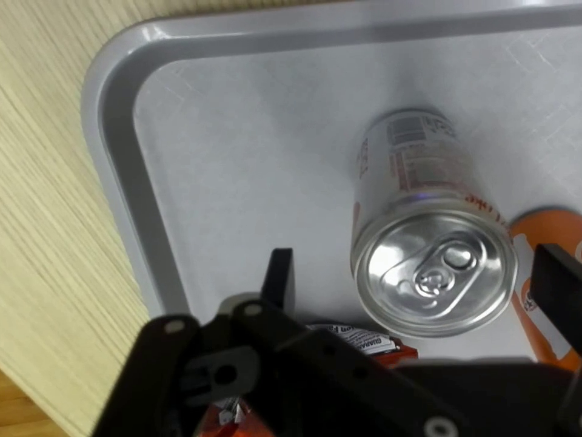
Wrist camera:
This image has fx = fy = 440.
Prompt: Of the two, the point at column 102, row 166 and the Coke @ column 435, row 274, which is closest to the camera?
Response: Coke @ column 435, row 274

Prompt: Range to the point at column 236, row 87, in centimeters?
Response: 22.4

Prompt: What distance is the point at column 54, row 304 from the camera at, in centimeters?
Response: 30.3

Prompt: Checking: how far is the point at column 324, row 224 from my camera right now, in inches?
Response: 10.0

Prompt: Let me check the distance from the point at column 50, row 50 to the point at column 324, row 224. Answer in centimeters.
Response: 16.6

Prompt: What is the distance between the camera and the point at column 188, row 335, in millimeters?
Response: 107

